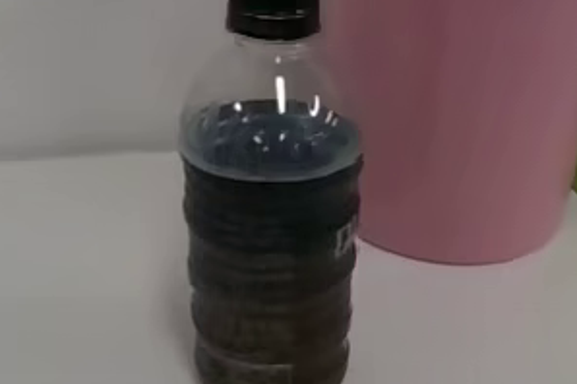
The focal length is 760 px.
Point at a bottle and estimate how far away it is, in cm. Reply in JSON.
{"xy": [272, 225], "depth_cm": 26.7}
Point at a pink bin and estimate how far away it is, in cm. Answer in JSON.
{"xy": [485, 33], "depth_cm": 35.1}
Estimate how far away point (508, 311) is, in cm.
39.7
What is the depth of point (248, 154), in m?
0.257
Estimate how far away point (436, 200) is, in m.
0.407
